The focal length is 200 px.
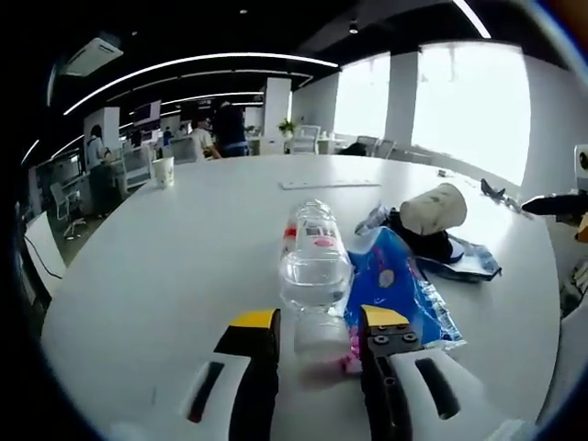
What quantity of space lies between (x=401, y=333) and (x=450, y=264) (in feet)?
0.619

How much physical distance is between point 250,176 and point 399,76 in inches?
129.47

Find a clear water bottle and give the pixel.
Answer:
(315, 257)

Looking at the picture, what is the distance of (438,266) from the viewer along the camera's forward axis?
193 mm

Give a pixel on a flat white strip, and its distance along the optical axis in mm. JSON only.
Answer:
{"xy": [329, 184], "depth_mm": 490}

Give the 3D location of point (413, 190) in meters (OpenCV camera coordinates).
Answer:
(0.306, -0.110, 0.530)

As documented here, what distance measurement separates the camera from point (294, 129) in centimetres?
302.3

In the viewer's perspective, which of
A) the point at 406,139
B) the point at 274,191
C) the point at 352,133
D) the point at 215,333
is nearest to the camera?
the point at 215,333

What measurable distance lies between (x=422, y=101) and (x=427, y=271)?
3035 mm

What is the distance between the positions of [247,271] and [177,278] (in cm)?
7.8

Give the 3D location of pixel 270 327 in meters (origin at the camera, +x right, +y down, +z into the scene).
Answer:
(-0.021, 0.049, 0.085)

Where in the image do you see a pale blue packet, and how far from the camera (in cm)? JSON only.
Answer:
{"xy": [470, 264], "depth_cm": 20.0}

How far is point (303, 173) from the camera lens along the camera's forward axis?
1.919ft

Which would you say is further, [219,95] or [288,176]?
[219,95]

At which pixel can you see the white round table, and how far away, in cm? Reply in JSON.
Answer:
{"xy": [184, 248], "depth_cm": 20.6}

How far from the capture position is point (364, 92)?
3.111 meters

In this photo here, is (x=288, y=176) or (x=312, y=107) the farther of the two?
(x=312, y=107)

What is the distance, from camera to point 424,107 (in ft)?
6.817

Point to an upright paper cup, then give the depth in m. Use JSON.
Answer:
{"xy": [163, 171], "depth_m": 0.401}

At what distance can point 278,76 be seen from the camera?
14.074ft

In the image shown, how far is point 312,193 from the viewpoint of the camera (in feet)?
1.360

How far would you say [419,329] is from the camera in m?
0.108
